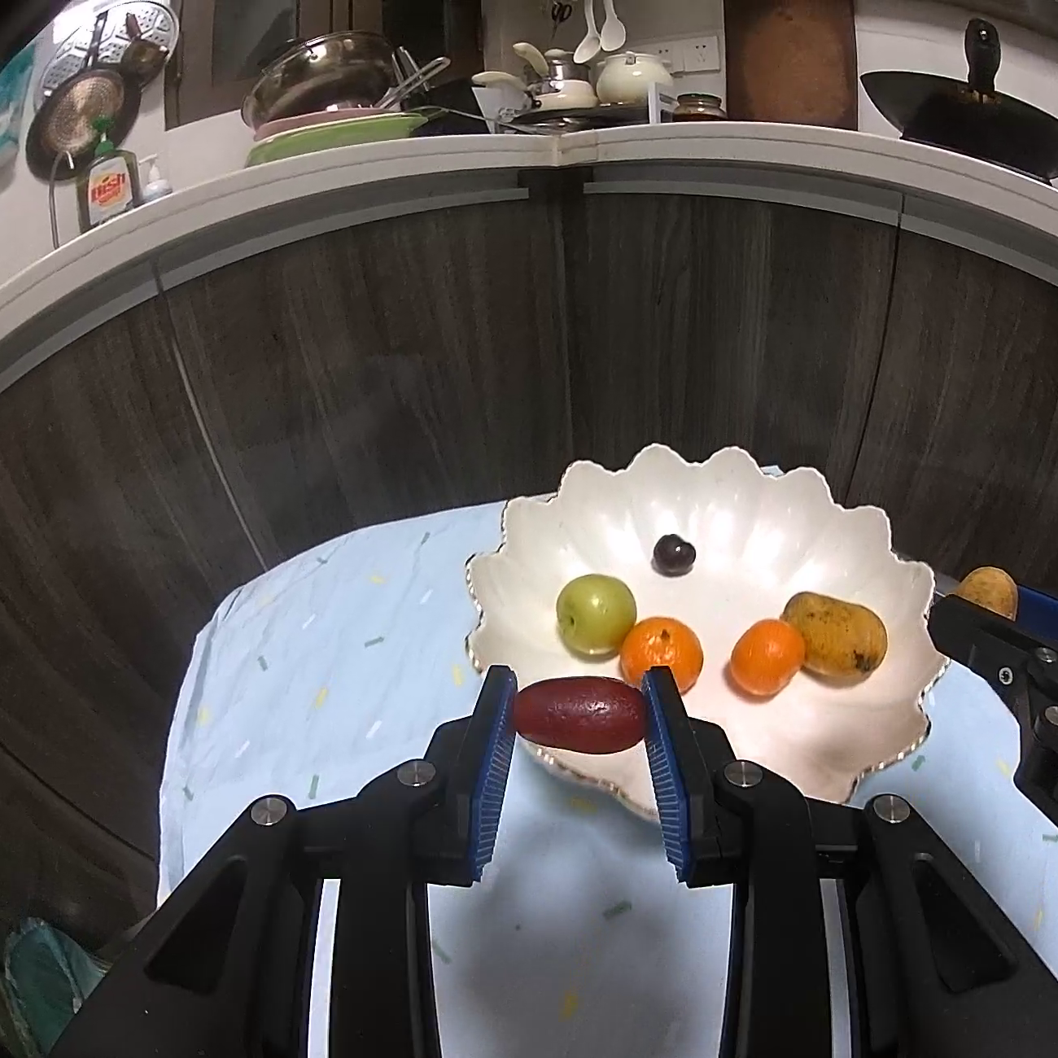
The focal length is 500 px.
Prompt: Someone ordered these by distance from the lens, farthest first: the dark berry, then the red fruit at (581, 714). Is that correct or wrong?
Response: correct

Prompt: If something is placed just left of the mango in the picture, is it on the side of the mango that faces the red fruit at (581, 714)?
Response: yes

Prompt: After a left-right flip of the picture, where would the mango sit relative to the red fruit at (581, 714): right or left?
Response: left

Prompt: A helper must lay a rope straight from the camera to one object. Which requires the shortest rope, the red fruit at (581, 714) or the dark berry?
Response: the red fruit

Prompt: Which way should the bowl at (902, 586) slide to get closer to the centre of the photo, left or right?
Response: left

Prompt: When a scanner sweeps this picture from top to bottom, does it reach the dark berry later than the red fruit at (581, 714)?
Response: no

